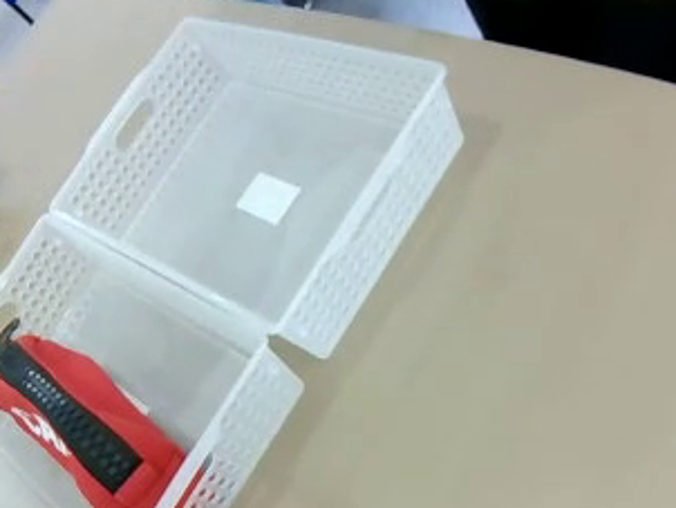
What's the extra depth of the spot at (316, 245) beyond the spot at (397, 146)? Round it.
9 centimeters
how far away is the spot at (327, 92) from the camera in this shot
Round it.
66 centimeters
How far does the pouch @ (79, 426) lie from the point of view of this shot? Round it.
49 centimeters
